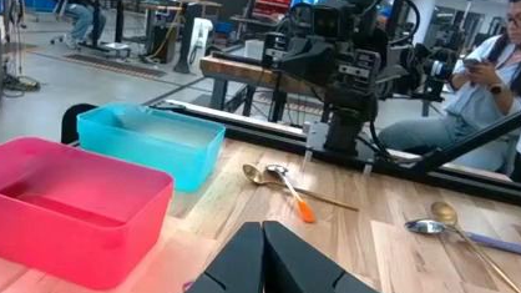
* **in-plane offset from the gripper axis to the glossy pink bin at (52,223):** left 15 centimeters / down 9 centimeters
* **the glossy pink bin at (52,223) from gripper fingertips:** 26 centimeters
